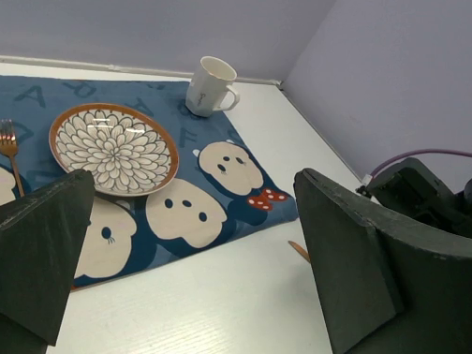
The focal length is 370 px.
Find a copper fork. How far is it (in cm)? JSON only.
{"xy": [5, 128], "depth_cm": 54.8}
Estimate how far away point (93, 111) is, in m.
0.63
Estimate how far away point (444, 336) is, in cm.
6.2
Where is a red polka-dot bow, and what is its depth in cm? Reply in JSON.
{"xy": [260, 201], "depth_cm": 66.5}
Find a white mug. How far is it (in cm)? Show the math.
Pixel: (213, 78)
Edges: (202, 116), (227, 64)
Size in the image = √((227 − 202)² + (116 − 64)²) = 58 px
True size ≈ 12.3 cm
Distance = focal length × true size ÷ size in the image = 370 × 12.3 ÷ 58 = 78.5 cm
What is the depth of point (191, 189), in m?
0.62
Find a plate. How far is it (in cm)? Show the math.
Pixel: (110, 140)
Edges: (61, 115), (168, 182)
Size in the image = √((168 − 61)² + (182 − 115)²) = 126 px
True size ≈ 20.3 cm
Distance = focal length × true size ÷ size in the image = 370 × 20.3 ÷ 126 = 59.6 cm
